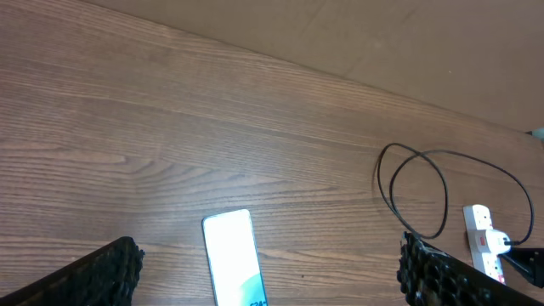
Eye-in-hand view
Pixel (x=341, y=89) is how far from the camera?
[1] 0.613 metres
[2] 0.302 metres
1

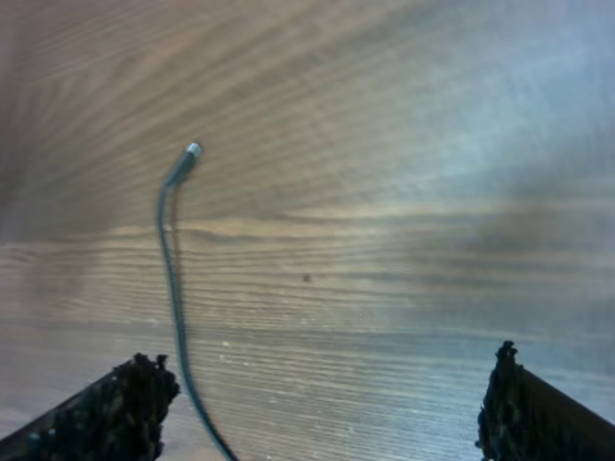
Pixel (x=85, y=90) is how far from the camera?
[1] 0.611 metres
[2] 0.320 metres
2

